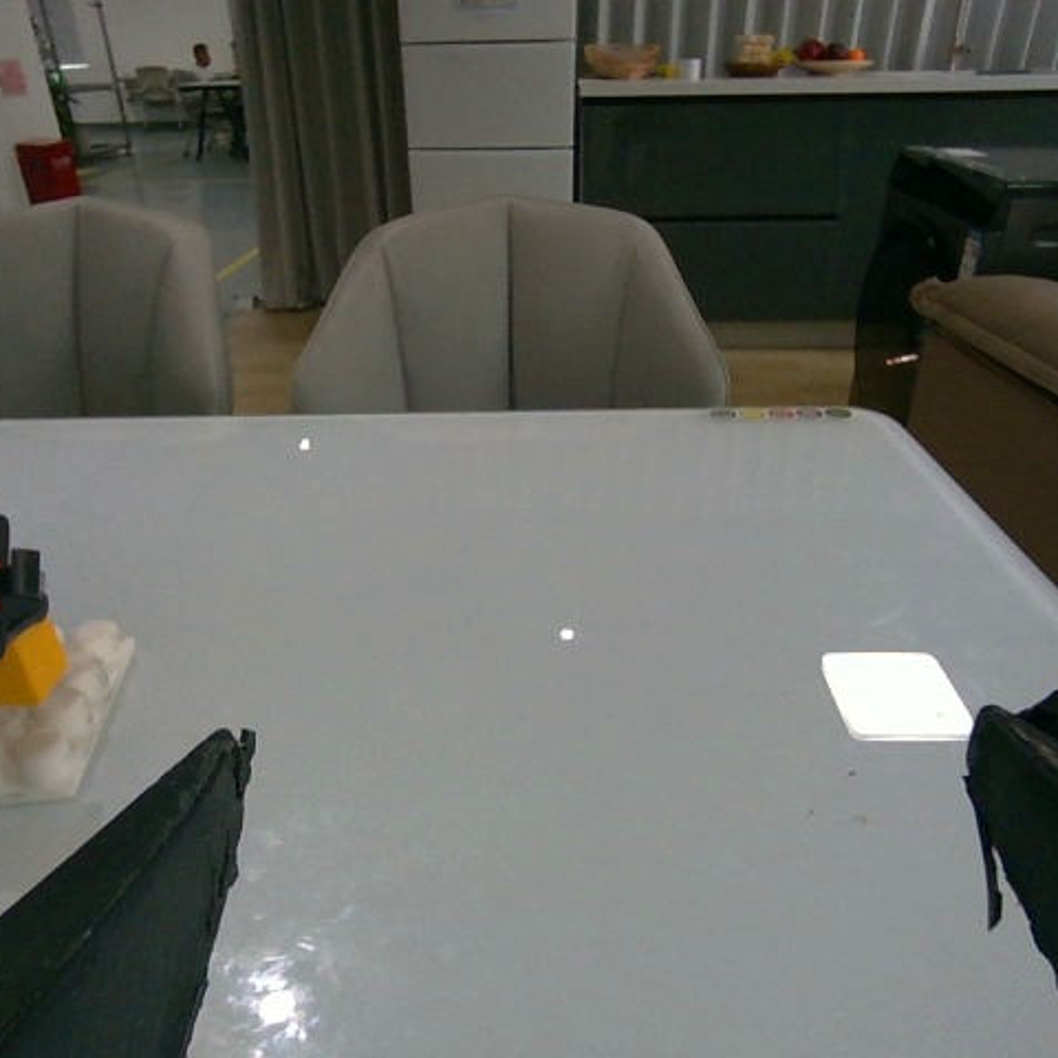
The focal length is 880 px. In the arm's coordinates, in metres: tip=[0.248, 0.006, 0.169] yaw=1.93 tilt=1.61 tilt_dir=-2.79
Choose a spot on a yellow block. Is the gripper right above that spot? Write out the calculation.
Yellow block: at (34, 662)
Going straight down, the gripper lands: below the picture
Gap right in the picture ~ -0.231 m
Gap up in the picture ~ 0.260 m
Picture right, in the arm's axes = (cos(yaw), sin(yaw)) = (cos(1.93), sin(1.93)) = (-0.352, 0.936)
Picture up, in the arm's axes = (-sin(yaw), cos(yaw)) = (-0.936, -0.352)
Move = gap right * picture right + gap up * picture up = -0.231 * (-0.352, 0.936) + 0.260 * (-0.936, -0.352) = (-0.162, -0.308) m
Goal = tip + move = (0.248, 0.006) + (-0.162, -0.308) = (0.086, -0.302) m
Distance to move = sqrt((-0.162)**2 + (-0.308)**2) = 0.348 m
Lined up (within 0.02 m)? 0.348 >= 0.02, so no
